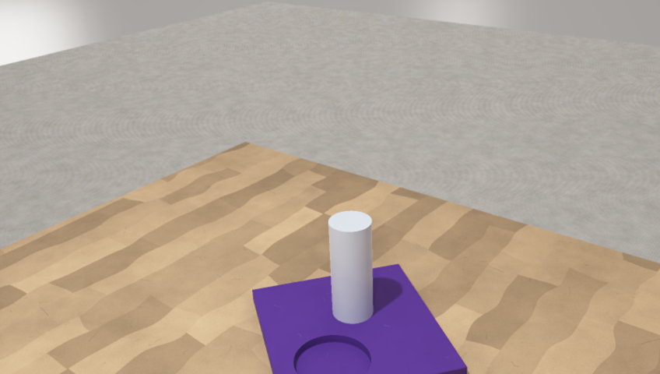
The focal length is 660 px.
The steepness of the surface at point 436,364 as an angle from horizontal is 0°.
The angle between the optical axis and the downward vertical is 64°.
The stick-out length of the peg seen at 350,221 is 65 mm.
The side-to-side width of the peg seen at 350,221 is 26 mm.
